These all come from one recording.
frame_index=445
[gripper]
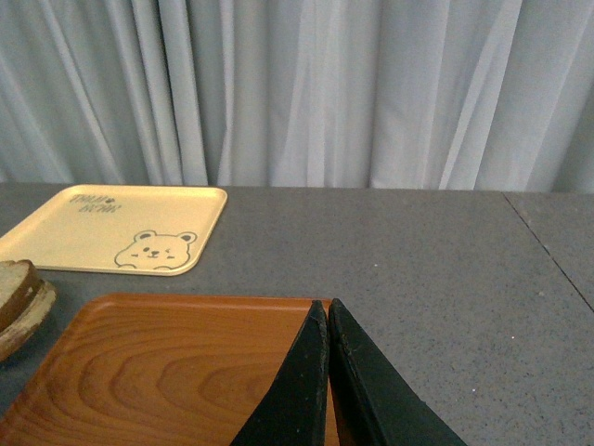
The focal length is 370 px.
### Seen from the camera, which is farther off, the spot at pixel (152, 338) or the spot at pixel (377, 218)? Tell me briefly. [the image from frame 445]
It's the spot at pixel (377, 218).

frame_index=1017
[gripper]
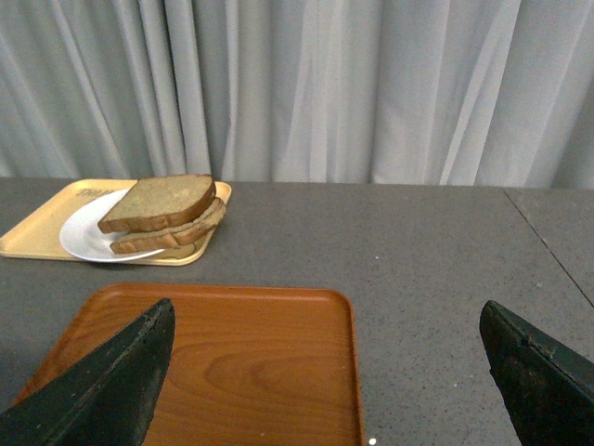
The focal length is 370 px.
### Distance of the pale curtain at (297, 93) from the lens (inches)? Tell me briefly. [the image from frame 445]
Depth: 23.3 inches.

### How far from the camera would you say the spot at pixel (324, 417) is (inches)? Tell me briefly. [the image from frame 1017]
The camera is 12.6 inches from the spot at pixel (324, 417).

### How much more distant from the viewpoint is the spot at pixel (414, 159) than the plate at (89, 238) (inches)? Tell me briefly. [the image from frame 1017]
4.5 inches farther.

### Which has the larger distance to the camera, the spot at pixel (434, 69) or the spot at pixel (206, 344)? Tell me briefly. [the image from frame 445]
The spot at pixel (434, 69), I'd say.

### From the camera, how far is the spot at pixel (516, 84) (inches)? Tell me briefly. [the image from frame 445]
Roughly 21.9 inches from the viewpoint.

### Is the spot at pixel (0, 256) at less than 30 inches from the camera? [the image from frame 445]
Yes.

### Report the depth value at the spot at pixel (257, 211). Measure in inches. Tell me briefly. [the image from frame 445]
Its depth is about 24.6 inches.

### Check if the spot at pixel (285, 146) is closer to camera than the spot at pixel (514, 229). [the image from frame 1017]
No.

